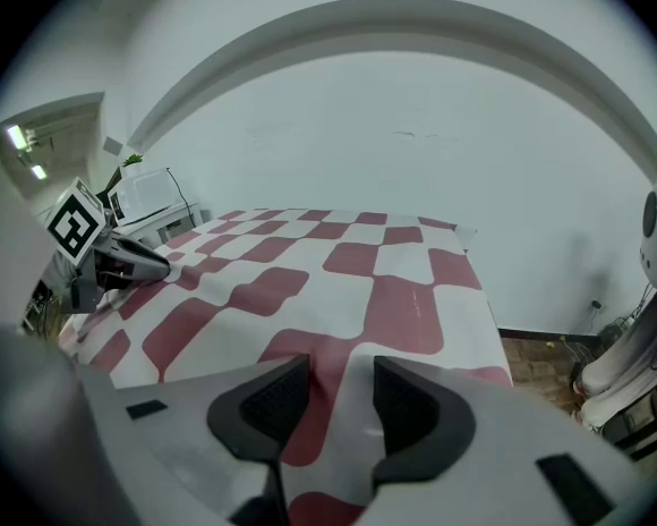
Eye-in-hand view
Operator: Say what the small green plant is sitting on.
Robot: The small plant is on top of the white boxy appliance.
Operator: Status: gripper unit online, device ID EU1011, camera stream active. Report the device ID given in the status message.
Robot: EU1011
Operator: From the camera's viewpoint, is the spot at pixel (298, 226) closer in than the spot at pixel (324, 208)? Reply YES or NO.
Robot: YES.
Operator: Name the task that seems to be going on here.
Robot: Possibly handling or smoothing a tablecloth
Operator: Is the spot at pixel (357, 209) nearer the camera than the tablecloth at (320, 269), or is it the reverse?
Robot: tablecloth at (320, 269)
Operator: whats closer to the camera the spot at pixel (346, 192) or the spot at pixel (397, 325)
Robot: spot at pixel (397, 325)
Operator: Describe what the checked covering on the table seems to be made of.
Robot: It seems to be made of fabric.
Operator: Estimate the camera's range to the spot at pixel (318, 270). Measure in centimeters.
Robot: 20.4
